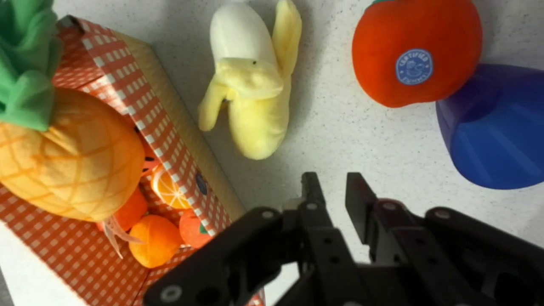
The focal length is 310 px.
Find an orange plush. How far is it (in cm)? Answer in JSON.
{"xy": [155, 241], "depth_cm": 32.9}
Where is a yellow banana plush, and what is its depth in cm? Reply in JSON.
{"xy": [259, 124], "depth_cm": 23.6}
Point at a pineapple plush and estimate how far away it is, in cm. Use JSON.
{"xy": [72, 153], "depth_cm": 18.0}
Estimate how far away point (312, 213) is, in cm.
12.2
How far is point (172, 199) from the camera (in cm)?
29.4
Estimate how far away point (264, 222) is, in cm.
11.5
